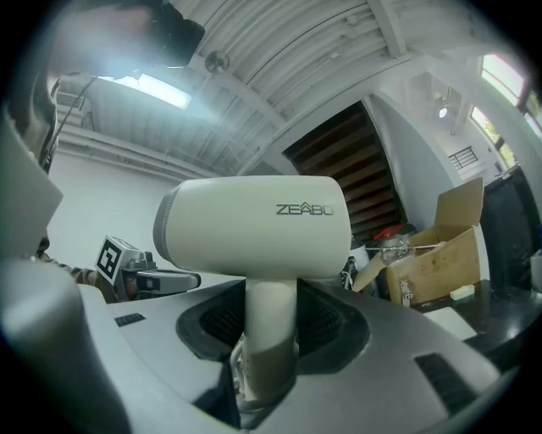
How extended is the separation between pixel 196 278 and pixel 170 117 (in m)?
1.999

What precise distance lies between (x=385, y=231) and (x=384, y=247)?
0.116m

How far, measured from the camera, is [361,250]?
1.393 metres

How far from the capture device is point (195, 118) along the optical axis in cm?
124.0

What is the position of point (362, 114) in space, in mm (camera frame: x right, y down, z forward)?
(1139, -1291, 1160)

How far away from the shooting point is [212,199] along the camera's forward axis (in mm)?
77

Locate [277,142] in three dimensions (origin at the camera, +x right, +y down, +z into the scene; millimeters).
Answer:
(72, -976, 1570)

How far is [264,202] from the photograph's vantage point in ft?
0.248

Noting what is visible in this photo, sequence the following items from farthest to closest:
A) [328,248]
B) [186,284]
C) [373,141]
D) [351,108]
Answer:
[373,141] → [351,108] → [186,284] → [328,248]

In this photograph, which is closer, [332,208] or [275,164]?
[332,208]

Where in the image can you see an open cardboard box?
(432, 254)

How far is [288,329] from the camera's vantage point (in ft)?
0.245

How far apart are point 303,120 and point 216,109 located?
1.061 m

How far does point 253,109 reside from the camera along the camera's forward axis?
1301mm

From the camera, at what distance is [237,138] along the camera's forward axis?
65.38 inches

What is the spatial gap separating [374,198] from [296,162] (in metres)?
1.497

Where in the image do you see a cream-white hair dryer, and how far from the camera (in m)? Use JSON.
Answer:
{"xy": [254, 224], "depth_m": 0.072}

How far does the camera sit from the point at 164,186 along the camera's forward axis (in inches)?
66.17
